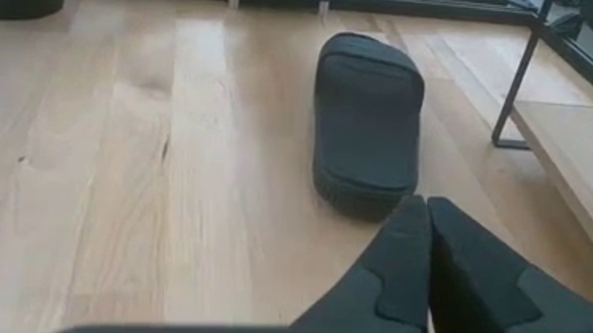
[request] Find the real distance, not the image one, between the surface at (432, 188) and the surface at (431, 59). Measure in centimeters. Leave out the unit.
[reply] 23.3
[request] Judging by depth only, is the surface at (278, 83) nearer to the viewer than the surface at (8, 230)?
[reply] No
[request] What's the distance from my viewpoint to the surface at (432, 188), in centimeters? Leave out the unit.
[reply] 39.4
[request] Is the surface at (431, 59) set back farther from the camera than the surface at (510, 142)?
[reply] Yes
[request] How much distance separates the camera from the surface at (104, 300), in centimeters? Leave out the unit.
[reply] 29.6
